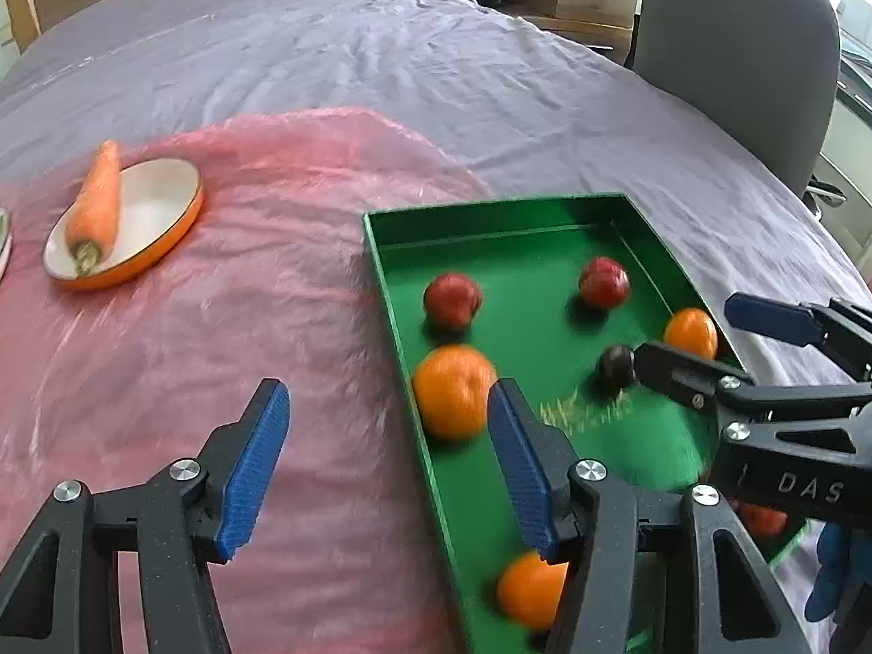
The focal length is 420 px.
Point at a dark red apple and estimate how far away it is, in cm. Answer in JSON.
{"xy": [452, 296], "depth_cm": 23.8}
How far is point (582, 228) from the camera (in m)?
0.317
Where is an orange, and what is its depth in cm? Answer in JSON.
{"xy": [452, 380], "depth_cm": 19.0}
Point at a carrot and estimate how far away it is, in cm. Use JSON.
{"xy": [94, 220], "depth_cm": 28.2}
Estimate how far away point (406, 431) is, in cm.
20.4
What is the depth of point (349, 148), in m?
0.359
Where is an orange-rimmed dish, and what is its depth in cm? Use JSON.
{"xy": [159, 192], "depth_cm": 35.5}
